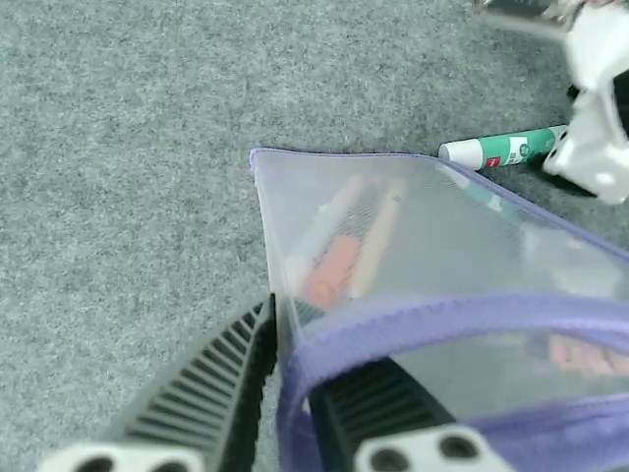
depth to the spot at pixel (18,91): 11 in.
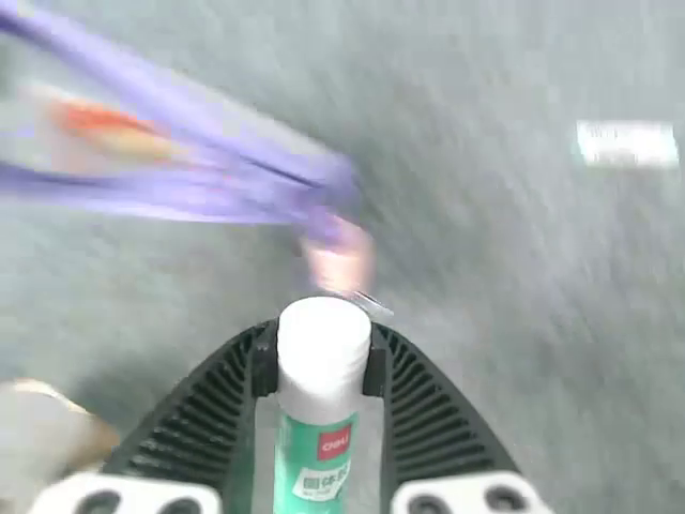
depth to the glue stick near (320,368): 4 in.
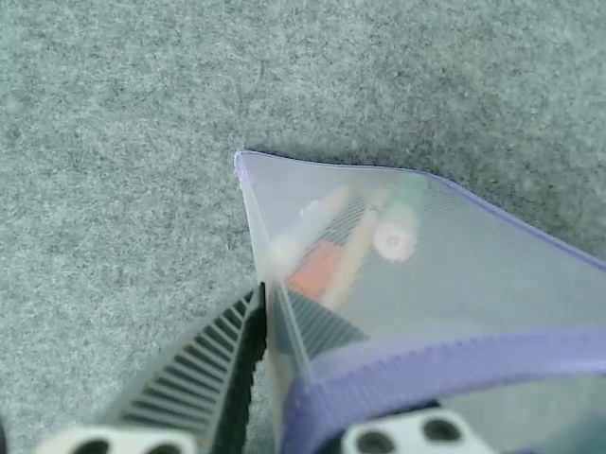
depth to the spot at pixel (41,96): 10 in.
